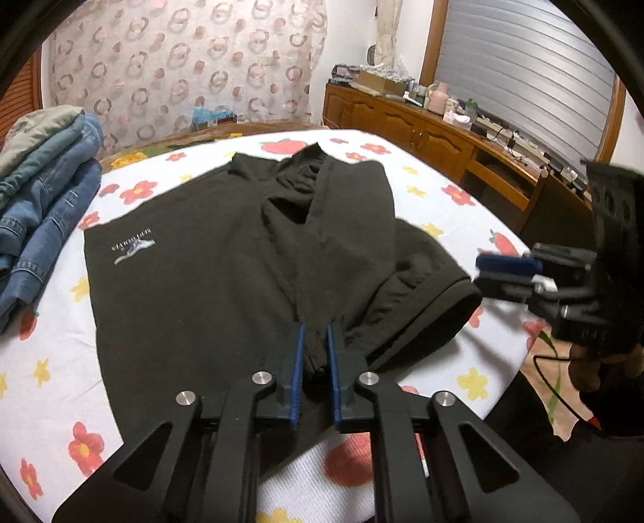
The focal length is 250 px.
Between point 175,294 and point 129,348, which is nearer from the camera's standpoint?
point 129,348

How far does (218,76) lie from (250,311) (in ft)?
6.47

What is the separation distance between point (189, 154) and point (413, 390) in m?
0.39

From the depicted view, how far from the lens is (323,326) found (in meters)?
0.13

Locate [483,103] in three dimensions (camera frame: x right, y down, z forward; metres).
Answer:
(1.129, -1.128, 1.097)

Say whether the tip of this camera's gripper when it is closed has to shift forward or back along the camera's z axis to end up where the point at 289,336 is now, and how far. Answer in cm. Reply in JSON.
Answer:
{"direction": "back", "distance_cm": 2.8}

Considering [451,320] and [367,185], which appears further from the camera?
[367,185]

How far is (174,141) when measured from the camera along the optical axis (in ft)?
3.19

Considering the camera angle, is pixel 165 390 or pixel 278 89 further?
pixel 278 89

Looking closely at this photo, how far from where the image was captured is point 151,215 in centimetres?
19.7

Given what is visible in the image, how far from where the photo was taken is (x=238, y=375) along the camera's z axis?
0.375ft

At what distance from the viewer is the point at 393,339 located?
0.392ft

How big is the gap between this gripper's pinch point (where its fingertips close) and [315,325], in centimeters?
0.6

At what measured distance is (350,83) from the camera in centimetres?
153.1

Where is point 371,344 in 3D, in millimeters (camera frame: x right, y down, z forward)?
(27, 36, 117)

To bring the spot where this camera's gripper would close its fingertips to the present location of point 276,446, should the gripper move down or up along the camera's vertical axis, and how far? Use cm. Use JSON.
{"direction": "down", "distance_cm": 4.5}

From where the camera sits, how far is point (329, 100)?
5.810 feet

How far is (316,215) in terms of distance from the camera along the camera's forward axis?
18.8 centimetres

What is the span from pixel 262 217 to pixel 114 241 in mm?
142

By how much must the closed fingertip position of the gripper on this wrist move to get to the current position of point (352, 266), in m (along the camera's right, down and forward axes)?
(0.023, -0.038, 0.021)

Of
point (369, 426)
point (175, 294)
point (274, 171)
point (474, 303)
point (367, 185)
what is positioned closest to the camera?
point (369, 426)

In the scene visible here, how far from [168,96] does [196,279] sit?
1910mm

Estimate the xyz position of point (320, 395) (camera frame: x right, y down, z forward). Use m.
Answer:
(0.002, 0.060, 0.111)

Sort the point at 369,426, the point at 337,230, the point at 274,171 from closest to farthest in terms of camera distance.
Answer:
the point at 369,426, the point at 337,230, the point at 274,171

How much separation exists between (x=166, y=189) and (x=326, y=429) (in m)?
0.28

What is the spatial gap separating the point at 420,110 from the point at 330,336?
171.4 centimetres

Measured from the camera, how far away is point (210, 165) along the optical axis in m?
0.28
